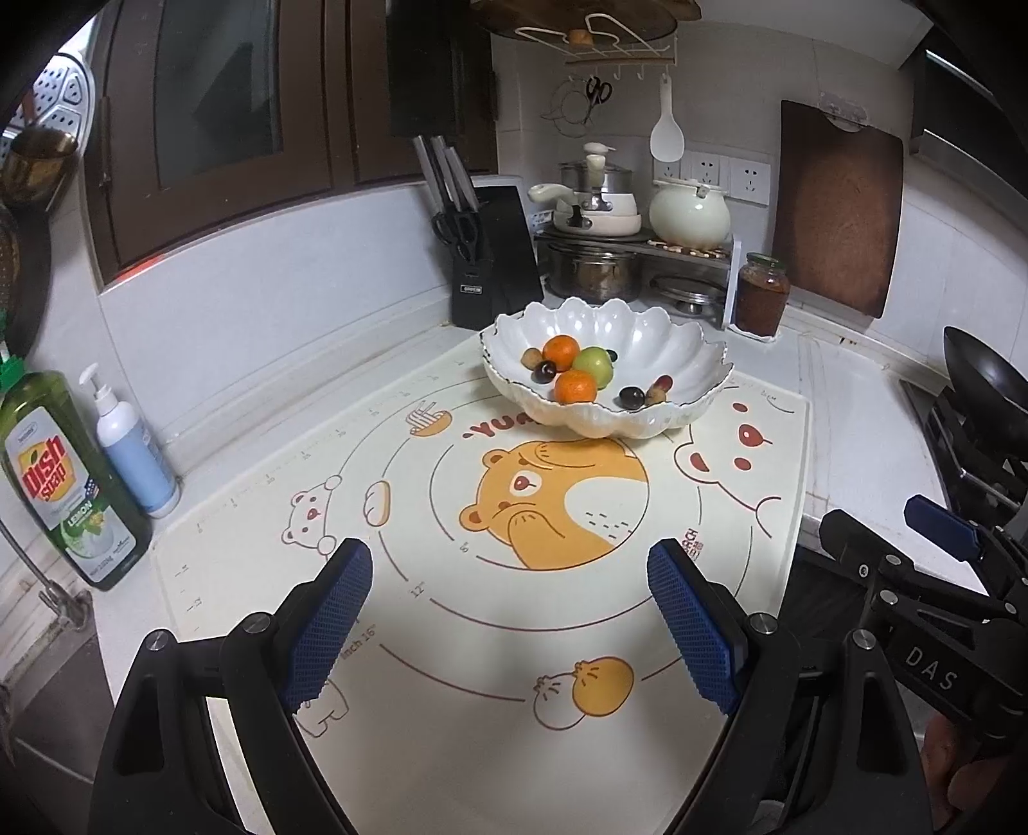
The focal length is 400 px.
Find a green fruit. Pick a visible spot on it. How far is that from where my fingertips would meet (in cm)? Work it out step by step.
Where the fingertips would meet: at (508, 539), depth ≈ 13.1 cm
Green fruit: at (594, 360), depth ≈ 42.9 cm
Ahead = object depth − fingertip depth = 42.9 − 13.1 = 29.8 cm
Right of the fingertips ≈ 9.5 cm
Down from the fingertips ≈ -12.0 cm
Straight-line distance = √(ahead² + right² + down²) = √(29.8² + 9.5² + (-12.0)²) = 33.5 cm
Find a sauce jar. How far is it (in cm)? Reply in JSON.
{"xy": [762, 294], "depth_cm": 55.6}
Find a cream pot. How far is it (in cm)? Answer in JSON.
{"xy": [687, 210], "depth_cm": 56.3}
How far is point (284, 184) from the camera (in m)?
0.408
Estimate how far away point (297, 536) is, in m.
0.305
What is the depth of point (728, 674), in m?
0.060
